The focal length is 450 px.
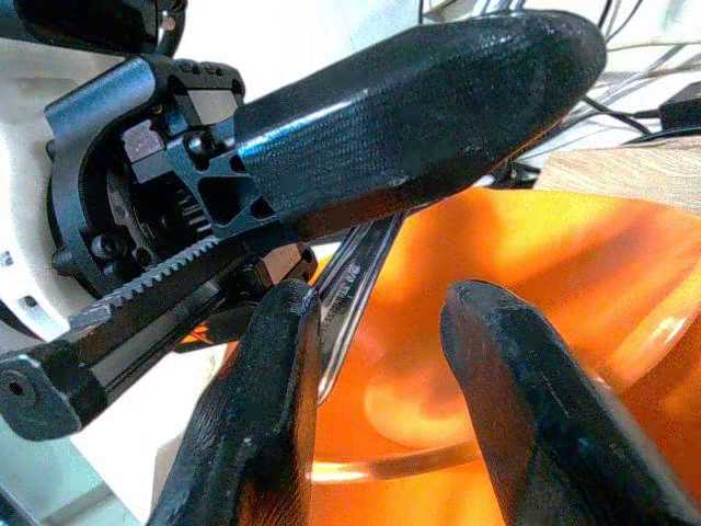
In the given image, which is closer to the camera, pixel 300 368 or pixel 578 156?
pixel 300 368

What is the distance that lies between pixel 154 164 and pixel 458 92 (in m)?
0.062

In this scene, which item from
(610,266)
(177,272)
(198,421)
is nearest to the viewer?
(198,421)

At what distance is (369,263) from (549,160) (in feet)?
1.177

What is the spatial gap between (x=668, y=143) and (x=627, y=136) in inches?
3.15

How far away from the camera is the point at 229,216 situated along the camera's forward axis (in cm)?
9.2

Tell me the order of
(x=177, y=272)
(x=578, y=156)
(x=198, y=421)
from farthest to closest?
(x=578, y=156) → (x=177, y=272) → (x=198, y=421)

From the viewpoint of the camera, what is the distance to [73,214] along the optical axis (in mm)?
90

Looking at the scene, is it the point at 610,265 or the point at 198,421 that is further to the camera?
the point at 610,265

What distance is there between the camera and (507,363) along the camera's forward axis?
2.62 inches

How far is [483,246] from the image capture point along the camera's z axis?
0.242m

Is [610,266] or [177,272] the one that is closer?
[177,272]

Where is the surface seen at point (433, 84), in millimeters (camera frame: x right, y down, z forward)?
(14, -30, 75)

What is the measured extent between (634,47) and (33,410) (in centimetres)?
56.4

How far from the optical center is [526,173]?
44.0cm

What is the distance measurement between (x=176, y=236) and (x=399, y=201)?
0.051m

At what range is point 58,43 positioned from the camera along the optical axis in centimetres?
10.1

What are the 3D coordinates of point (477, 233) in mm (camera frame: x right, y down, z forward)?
(71, -13, 245)

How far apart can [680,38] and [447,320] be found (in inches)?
18.63

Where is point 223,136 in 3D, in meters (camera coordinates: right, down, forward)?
(-0.026, -0.024, 0.089)

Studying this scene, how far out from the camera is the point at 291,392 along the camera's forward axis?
63 mm

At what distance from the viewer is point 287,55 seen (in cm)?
65.4

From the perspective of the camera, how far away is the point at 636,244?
0.174 m
